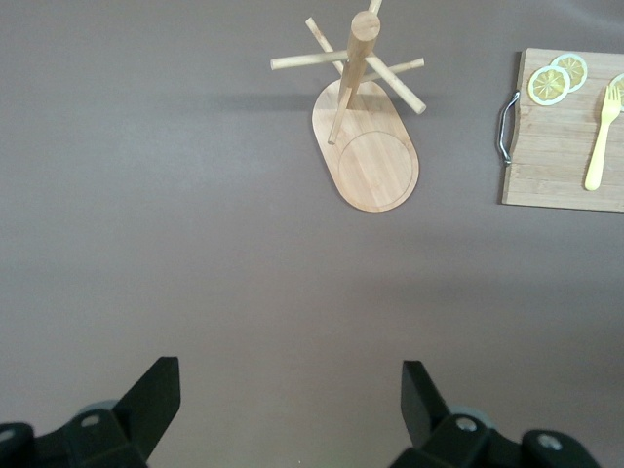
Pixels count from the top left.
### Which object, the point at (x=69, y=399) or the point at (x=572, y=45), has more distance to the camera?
The point at (x=69, y=399), I'd say.

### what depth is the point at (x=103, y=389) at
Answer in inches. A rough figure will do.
I'd say 26 inches.

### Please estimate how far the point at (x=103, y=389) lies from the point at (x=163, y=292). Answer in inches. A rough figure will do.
Somewhere around 8 inches.

